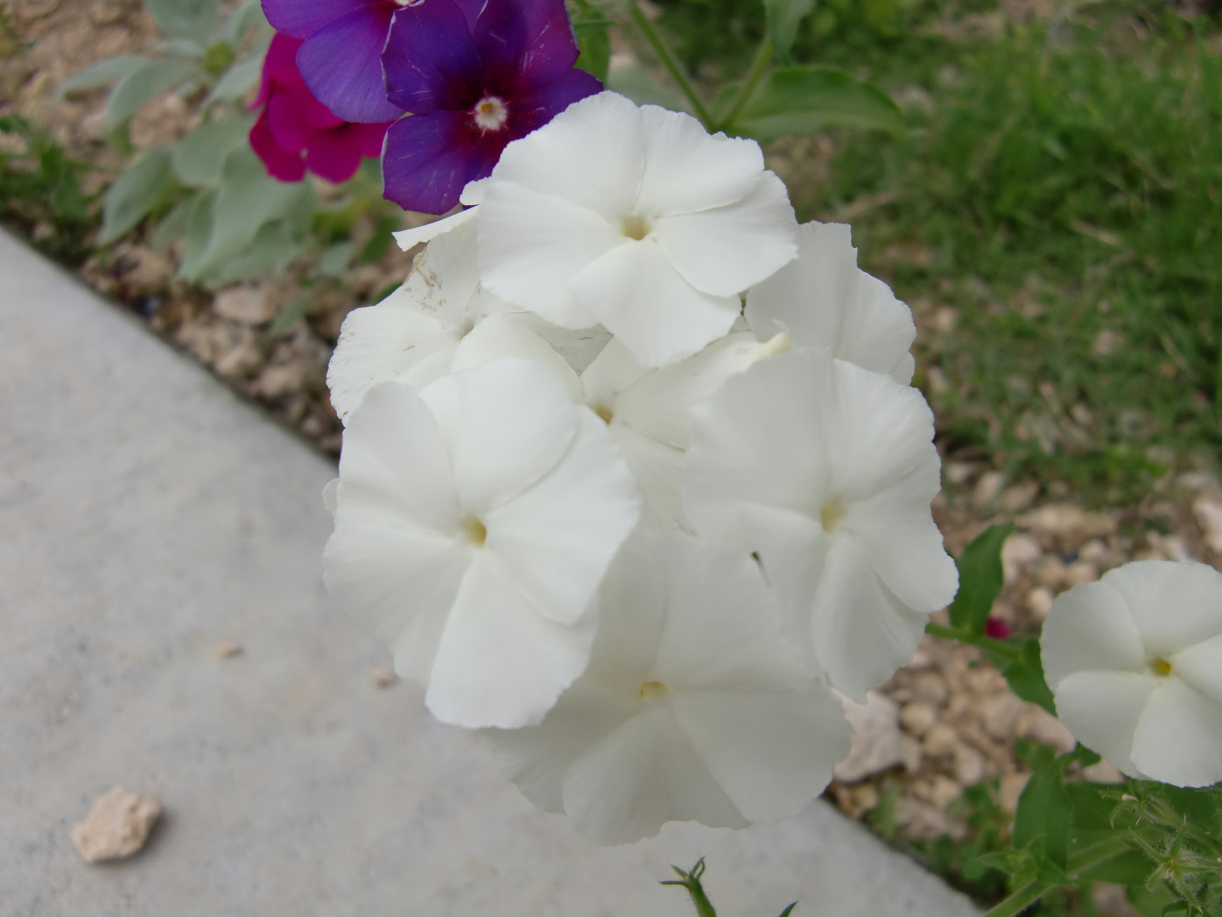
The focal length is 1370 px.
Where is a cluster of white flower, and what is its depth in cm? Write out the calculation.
Position in the image: (637, 478)
Opposite edges: (576, 105), (704, 821)
Size in the image = √((704 − 576)² + (821 − 105)²) = 727 px
True size ≈ 6.6 cm
Depth = focal length × true size / size in the image = 1370 × 6.6 / 727 = 12.4 cm
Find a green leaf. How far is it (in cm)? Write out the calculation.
Position in the image: (814, 104)
Opposite edges: (743, 108), (893, 102)
Size in the image = √((893 − 743)² + (108 − 102)²) = 150 px
True size ≈ 2.3 cm
Depth = focal length × true size / size in the image = 1370 × 2.3 / 150 = 21.0 cm
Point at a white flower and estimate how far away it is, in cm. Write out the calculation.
Position in the image: (478, 536)
Opposite edges: (471, 371), (485, 723)
Size in the image = √((485 − 471)² + (723 − 371)²) = 352 px
True size ≈ 3.1 cm
Depth = focal length × true size / size in the image = 1370 × 3.1 / 352 = 12.1 cm
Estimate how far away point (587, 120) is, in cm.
13.6
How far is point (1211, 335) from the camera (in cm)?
26.5
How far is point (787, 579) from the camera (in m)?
0.119
